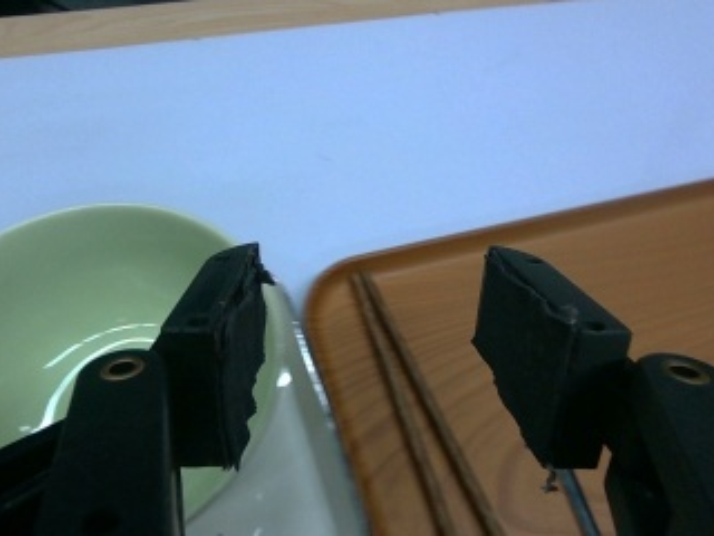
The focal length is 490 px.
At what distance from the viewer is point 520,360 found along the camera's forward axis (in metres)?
0.09

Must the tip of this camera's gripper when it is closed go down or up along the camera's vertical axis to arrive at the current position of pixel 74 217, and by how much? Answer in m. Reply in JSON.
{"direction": "up", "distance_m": 0.026}

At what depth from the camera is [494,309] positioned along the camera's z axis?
99 millimetres

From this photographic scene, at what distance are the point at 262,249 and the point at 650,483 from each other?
0.684 feet

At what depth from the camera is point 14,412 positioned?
17.5 centimetres

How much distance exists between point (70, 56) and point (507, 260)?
358mm

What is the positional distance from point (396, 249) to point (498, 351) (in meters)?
0.15

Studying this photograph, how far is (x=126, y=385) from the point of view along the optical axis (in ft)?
0.21

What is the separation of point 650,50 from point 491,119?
7.20 inches

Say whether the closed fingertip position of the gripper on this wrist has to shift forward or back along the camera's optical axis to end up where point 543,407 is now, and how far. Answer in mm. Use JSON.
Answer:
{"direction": "back", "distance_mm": 31}

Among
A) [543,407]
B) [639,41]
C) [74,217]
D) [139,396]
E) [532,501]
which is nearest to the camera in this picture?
[139,396]

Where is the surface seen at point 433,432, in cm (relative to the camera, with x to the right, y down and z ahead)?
(3.2, 6.9, 20.5)

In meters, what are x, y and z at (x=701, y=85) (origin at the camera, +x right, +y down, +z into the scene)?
(0.263, -0.139, 0.385)

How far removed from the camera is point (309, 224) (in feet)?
0.87

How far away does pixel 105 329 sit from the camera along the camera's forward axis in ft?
0.65

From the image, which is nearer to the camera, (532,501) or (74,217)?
(74,217)

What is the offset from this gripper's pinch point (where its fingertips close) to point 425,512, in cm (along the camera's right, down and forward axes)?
(2.3, 8.6, 7.2)

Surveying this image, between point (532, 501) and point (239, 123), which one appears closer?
point (532, 501)

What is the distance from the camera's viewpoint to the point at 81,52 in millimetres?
332

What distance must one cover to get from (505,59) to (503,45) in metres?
0.02

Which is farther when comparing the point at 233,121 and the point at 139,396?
the point at 233,121

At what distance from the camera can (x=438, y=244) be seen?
0.25m

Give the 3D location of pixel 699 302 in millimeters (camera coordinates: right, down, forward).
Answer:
(176, 18, 259)

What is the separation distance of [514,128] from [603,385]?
0.933 feet

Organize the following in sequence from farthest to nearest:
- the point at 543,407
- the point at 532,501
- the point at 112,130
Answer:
1. the point at 112,130
2. the point at 532,501
3. the point at 543,407

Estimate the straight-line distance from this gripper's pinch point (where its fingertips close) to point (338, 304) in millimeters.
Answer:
120

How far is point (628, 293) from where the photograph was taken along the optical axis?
25.8 centimetres
